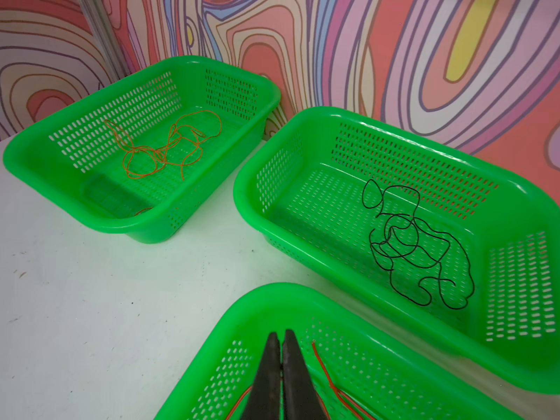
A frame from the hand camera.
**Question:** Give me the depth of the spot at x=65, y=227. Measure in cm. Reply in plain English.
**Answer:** Looking through the camera, the spot at x=65, y=227 is about 35.7 centimetres away.

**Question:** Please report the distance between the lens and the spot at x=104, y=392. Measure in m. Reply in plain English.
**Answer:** The spot at x=104, y=392 sits 0.247 metres from the camera.

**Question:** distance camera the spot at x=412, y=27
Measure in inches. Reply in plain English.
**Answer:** The distance from the camera to the spot at x=412, y=27 is 12.2 inches.

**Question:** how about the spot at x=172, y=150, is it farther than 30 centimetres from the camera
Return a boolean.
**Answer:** true

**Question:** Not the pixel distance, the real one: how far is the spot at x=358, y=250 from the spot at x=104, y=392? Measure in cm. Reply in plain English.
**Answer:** The estimated distance from the spot at x=104, y=392 to the spot at x=358, y=250 is 34.4 centimetres.

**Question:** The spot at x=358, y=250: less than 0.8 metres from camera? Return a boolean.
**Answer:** true

